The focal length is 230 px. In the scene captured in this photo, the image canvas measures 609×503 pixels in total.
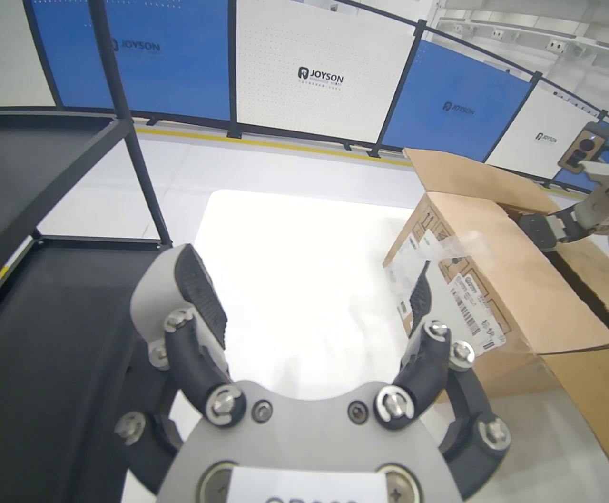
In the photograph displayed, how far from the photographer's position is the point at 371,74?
1.952 metres

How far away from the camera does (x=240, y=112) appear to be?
2033 mm

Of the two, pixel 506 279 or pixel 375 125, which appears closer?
pixel 506 279

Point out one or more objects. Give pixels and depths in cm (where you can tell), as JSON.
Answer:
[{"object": "white table", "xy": [295, 229], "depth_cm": 45.6}, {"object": "cardboard box", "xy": [480, 237]}, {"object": "white shipping label", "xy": [472, 300], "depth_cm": 22.6}, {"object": "black metal rack", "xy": [57, 142]}]

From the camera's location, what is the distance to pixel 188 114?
2.001 meters

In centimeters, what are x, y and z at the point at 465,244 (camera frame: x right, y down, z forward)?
(16.4, -0.8, 23.6)

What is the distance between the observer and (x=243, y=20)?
1590mm

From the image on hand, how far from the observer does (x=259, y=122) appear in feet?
6.957

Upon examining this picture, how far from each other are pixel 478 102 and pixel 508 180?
104.34 inches

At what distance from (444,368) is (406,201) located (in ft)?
6.838

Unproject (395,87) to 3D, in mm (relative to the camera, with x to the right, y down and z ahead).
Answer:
(788, -1519, 2047)

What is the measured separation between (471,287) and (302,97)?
230.6 centimetres

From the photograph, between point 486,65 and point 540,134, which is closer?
point 486,65

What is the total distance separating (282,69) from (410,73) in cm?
114.7

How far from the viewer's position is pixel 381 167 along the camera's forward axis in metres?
2.311

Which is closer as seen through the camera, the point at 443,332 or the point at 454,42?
the point at 443,332

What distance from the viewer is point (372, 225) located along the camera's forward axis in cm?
51.6

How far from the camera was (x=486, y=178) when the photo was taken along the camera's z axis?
0.375 meters
